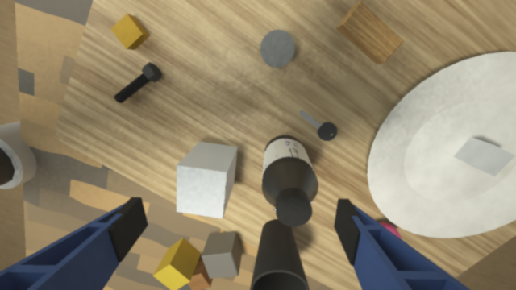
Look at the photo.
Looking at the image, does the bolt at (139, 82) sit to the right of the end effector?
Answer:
No
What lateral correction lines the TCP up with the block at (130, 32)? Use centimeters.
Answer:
Left: 13.6cm
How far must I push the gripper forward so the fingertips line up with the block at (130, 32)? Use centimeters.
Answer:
16.6cm
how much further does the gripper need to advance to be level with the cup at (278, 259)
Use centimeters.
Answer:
9.0cm
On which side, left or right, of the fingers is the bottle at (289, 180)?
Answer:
Right
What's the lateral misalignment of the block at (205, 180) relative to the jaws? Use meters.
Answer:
Left: 0.047m
